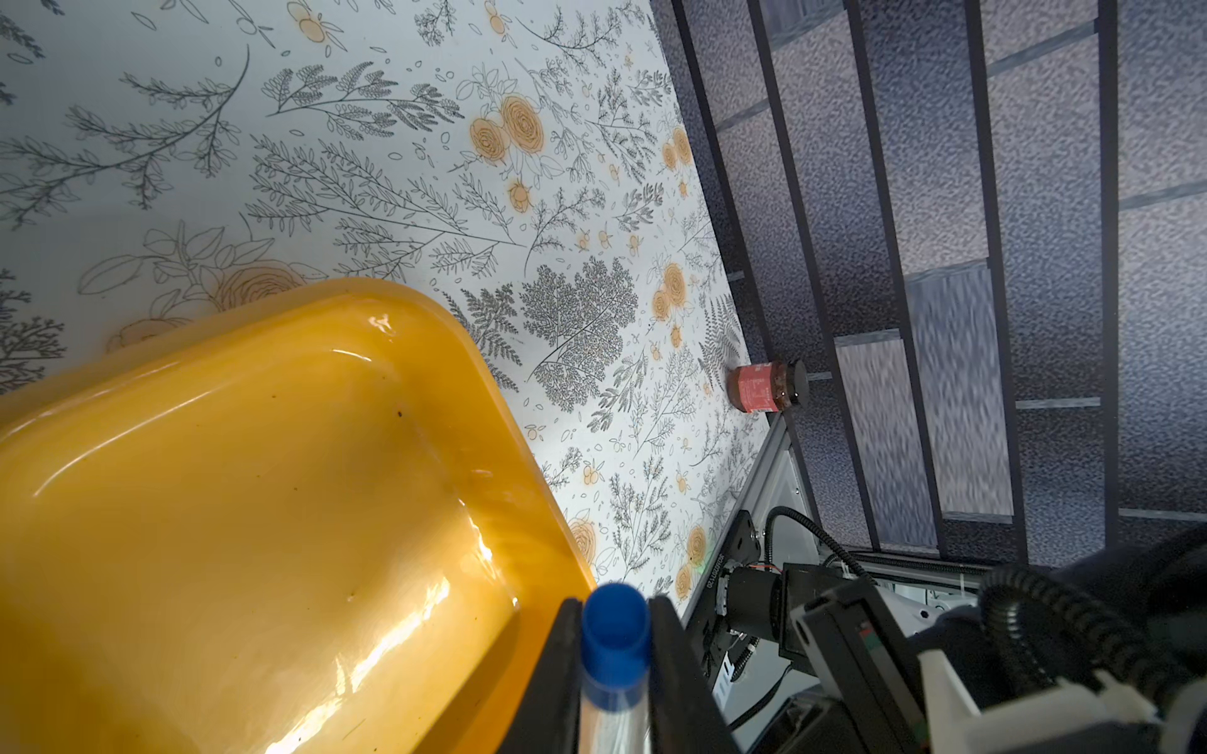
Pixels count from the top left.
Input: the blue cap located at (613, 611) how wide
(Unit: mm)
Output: 13 millimetres.
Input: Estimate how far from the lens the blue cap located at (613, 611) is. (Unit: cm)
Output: 8.2 centimetres.
